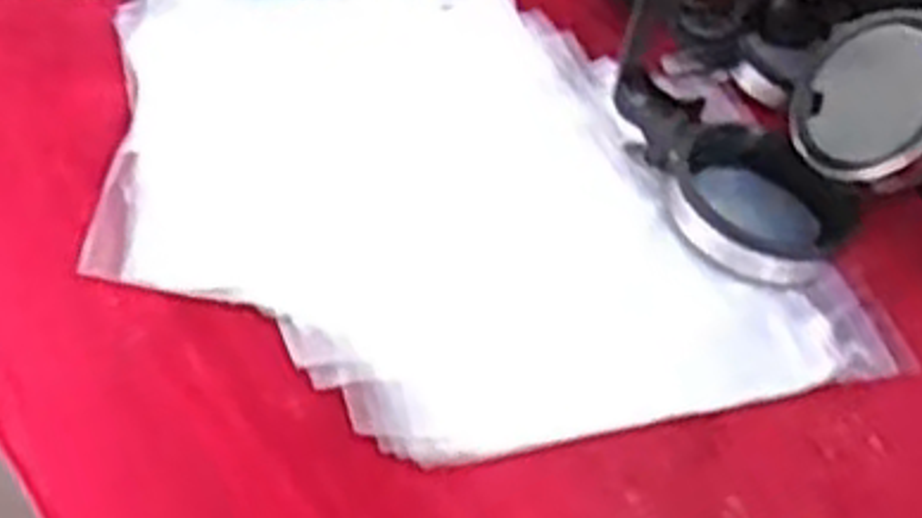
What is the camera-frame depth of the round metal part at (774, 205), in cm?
56.0
